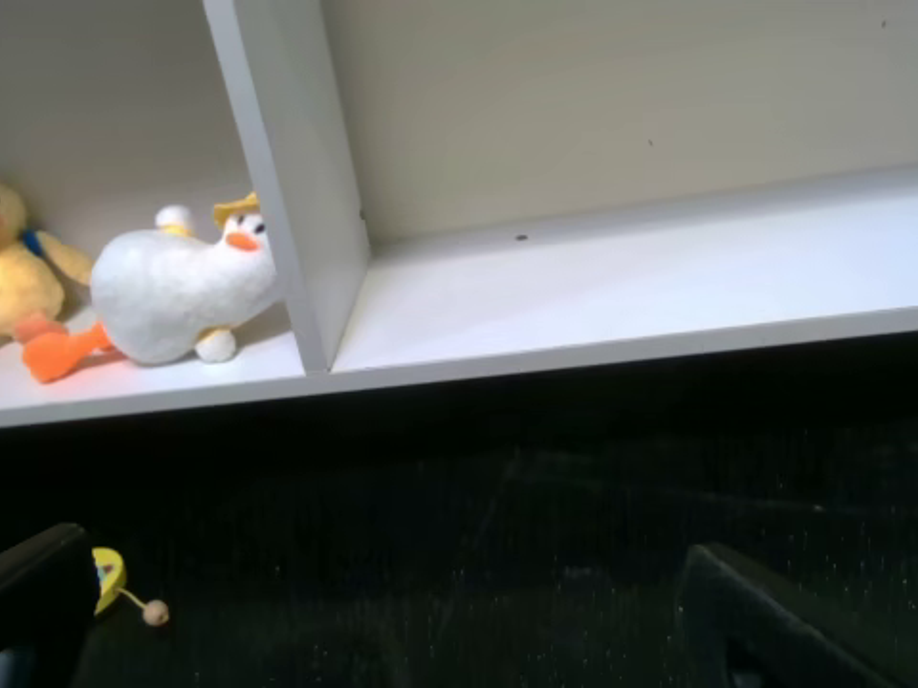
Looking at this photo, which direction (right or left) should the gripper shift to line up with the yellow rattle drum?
Left.
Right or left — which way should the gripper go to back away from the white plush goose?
Right.
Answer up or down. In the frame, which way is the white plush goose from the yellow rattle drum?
Up.
